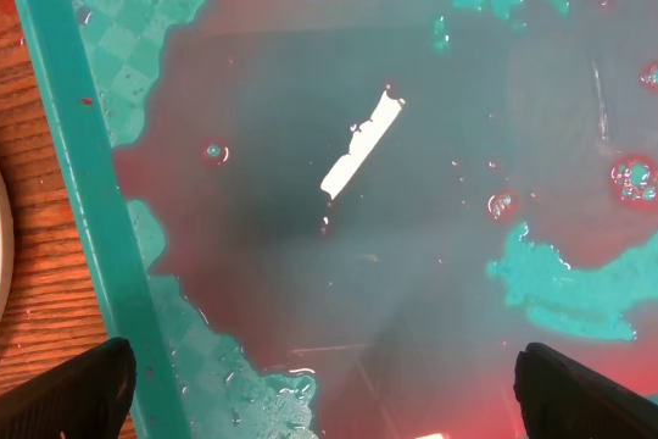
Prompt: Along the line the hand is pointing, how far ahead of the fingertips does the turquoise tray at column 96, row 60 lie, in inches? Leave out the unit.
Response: 3.9

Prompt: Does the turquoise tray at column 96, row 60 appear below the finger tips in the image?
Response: no

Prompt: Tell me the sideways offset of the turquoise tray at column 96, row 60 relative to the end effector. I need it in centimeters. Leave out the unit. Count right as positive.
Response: -9.1

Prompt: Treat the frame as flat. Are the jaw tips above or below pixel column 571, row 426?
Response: above

